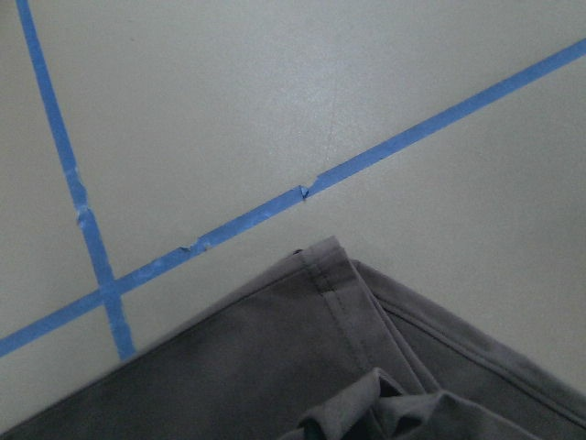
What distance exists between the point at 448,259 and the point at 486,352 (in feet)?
0.159

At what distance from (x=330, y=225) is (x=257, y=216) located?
0.044 metres

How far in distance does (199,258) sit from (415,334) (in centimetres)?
12.5

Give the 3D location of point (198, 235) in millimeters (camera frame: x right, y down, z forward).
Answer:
(-57, 10, 251)

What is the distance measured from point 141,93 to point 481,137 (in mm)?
232

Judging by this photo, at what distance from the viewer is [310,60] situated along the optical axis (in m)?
0.296

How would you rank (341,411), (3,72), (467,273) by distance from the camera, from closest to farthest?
(341,411), (467,273), (3,72)

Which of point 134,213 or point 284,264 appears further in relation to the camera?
point 134,213

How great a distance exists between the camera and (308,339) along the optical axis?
21.6 cm

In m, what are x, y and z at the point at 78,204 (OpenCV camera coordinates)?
(-0.139, -0.009, 0.272)

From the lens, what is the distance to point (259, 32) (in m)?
0.314

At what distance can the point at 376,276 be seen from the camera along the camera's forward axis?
0.225m

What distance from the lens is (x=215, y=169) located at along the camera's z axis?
26.9 cm

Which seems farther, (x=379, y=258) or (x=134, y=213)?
(x=134, y=213)

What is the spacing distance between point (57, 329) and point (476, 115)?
27.6cm

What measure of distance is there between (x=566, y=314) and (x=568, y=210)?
57mm

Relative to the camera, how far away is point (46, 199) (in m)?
0.277

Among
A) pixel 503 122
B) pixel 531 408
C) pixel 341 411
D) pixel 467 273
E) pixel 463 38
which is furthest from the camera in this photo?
pixel 463 38

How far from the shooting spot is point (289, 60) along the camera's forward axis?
0.980 ft

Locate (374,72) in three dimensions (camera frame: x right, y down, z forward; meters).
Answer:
(0.054, -0.097, 0.283)

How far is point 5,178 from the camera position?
29.0 cm

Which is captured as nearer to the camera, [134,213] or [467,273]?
[467,273]

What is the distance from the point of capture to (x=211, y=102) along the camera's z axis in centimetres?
29.3
